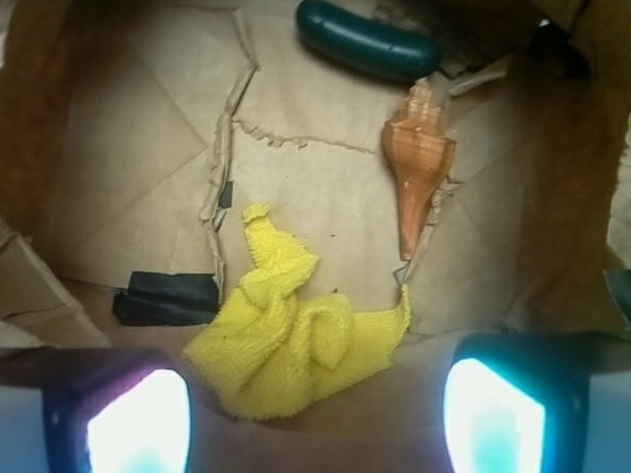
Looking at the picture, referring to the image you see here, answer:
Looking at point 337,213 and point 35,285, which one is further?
point 337,213

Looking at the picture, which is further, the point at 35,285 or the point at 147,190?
the point at 147,190

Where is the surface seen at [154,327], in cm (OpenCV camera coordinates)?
(-7.9, 4.5, 16.5)

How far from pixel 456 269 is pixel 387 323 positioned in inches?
1.80

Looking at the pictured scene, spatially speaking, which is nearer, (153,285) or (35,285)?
(35,285)

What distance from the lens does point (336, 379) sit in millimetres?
146

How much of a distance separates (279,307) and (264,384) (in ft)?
0.093

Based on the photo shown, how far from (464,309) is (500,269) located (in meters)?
0.028

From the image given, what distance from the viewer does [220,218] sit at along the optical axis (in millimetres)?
172

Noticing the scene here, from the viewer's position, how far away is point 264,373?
0.124m

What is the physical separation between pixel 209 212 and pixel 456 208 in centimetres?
12.6

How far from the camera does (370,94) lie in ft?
0.586

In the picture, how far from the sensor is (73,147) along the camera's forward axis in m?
0.166

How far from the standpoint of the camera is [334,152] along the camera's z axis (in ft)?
0.582

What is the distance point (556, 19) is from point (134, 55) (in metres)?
0.193

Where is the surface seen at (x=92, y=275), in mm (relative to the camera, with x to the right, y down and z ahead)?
(-112, 20, 165)

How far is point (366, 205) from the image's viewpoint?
0.586 feet

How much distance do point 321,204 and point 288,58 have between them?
0.250ft

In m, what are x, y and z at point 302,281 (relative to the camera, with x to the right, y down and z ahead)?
(-0.006, 0.021, 0.162)

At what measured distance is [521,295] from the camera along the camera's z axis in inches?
6.91

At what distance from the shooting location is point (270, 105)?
17.5 cm
